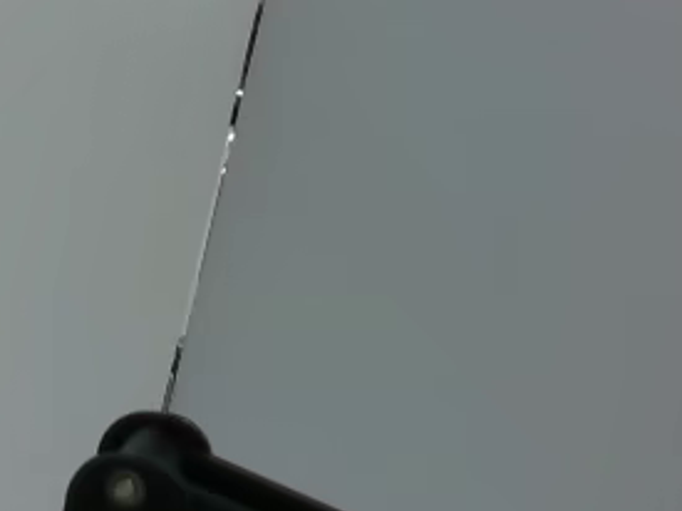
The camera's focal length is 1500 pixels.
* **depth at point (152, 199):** 877 mm
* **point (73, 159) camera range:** 843 mm
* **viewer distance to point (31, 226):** 830 mm
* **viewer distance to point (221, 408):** 849 mm
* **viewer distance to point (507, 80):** 736 mm
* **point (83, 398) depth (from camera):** 859 mm
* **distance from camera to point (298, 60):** 872 mm
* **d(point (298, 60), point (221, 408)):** 206 mm
